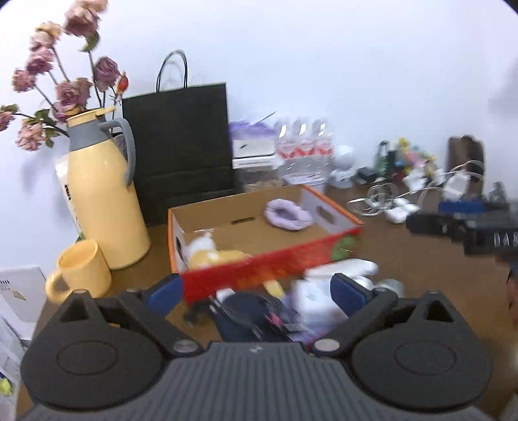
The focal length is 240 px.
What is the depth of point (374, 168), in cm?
80.2
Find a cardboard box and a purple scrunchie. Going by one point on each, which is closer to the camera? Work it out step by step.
Cardboard box: at (272, 259), depth ≈ 36.0 cm
Purple scrunchie: at (288, 214), depth ≈ 51.4 cm
Compare the depths: 36.0 < 51.4
Closer to the camera: cardboard box
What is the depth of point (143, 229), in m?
0.463
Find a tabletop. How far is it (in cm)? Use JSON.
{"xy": [421, 275], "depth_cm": 36.1}
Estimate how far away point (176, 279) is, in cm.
12.6
